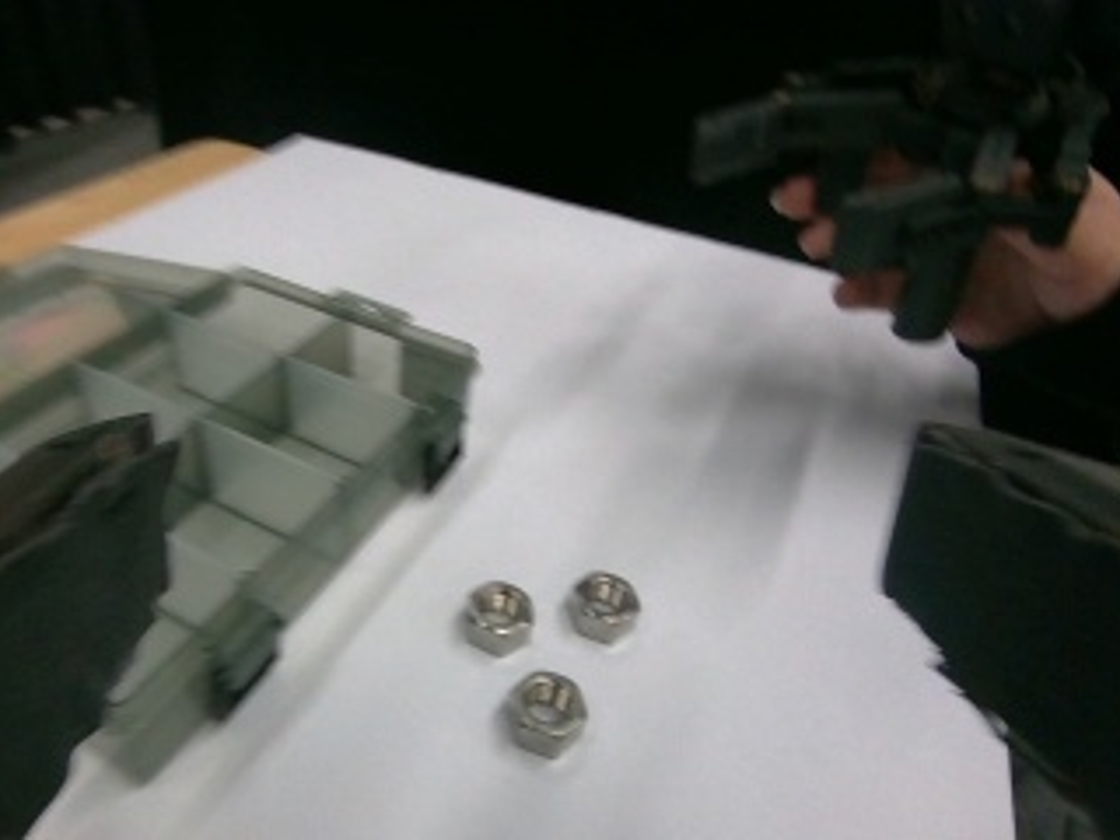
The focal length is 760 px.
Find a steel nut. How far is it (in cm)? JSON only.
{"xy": [600, 600], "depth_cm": 26.3}
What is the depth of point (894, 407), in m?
0.381
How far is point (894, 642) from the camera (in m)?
0.269
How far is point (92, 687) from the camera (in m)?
0.073
